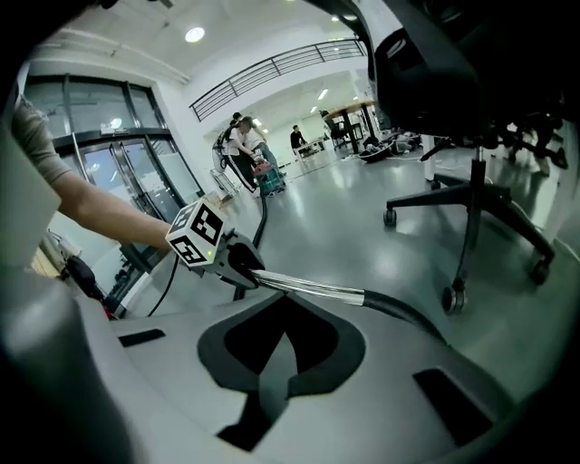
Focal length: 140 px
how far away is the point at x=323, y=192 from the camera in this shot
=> 115.4 centimetres.
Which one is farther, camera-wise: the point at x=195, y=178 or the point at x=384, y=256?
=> The point at x=195, y=178.
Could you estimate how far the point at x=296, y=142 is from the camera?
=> 483.0 centimetres.
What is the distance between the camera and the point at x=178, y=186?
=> 292.2 centimetres.
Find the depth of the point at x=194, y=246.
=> 17.4 centimetres.
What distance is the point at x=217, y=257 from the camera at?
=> 24.5 centimetres.
